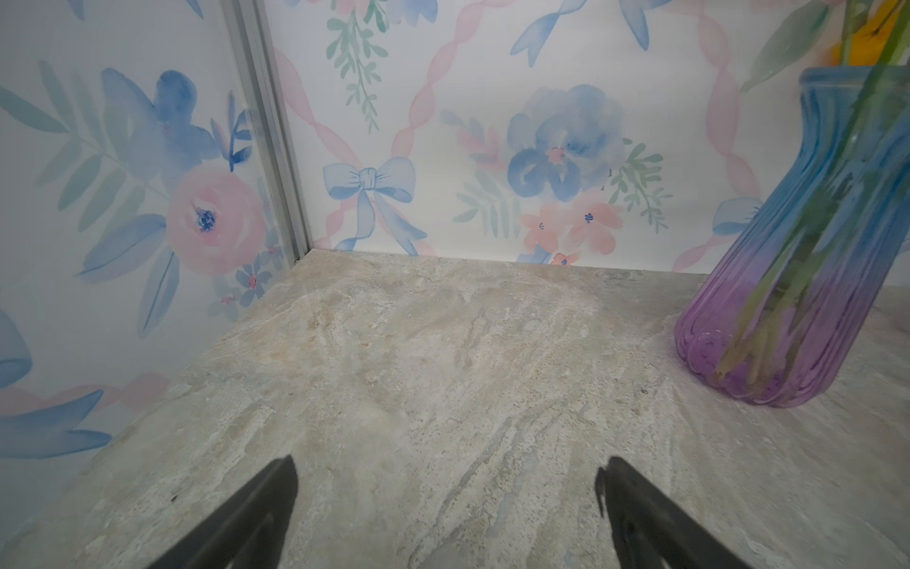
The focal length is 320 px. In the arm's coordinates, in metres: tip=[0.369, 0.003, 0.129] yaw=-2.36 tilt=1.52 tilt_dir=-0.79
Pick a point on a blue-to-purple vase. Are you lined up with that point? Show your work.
Blue-to-purple vase: at (797, 275)
Going straight down, the gripper lands: below the image
Offset right in the image ≈ 0.258 m
Offset up in the image ≈ 0.145 m
Image right, in the arm's axes = (cos(yaw), sin(yaw)) = (cos(-2.36), sin(-2.36)) = (-0.710, -0.704)
Image up, in the arm's axes = (-sin(yaw), cos(yaw)) = (0.704, -0.710)
Move = offset right × image right + offset up × image up = 0.258 × (-0.710, -0.704) + 0.145 × (0.704, -0.710) = (-0.081, -0.285) m
New position = tip + move = (0.369, 0.003) + (-0.081, -0.285) = (0.288, -0.282) m
Distance to move = √((-0.081)² + (-0.285)²) = 0.296 m
Lined up (within 0.02 m)? 0.296 ≥ 0.02, so no
